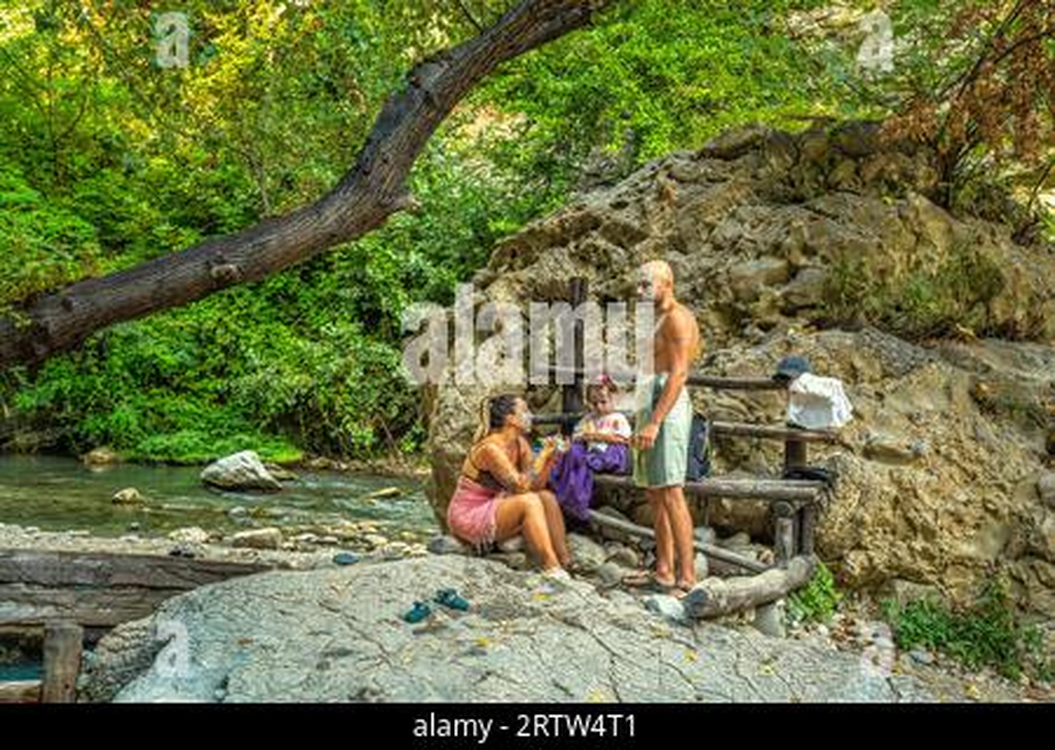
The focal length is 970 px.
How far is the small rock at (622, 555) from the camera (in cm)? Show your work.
Opposite edges: (609, 550), (640, 561)
Physical span ≈ 25.0 cm
Apparent span = √((640 − 609)² + (561 − 550)²) = 33 px
Depth = focal length × physical span / apparent span = 970 × 25.0 / 33 = 734.8 cm
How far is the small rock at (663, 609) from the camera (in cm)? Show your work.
Opposite edges: (644, 601), (686, 613)
Physical span ≈ 26.7 cm
Apparent span = √((686 − 644)² + (613 − 601)²) = 44 px
Depth = focal length × physical span / apparent span = 970 × 26.7 / 44 = 588.6 cm
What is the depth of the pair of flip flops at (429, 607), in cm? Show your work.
Opposite edges: (402, 617), (468, 600)
Physical span ≈ 40.5 cm
Apparent span = √((468 − 402)² + (617 − 600)²) = 68 px
Depth = focal length × physical span / apparent span = 970 × 40.5 / 68 = 577.7 cm
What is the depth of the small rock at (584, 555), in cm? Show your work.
Opposite edges: (568, 553), (606, 553)
Physical span ≈ 28.4 cm
Apparent span = 606 − 568 = 38 px
Depth = focal length × physical span / apparent span = 970 × 28.4 / 38 = 724.9 cm
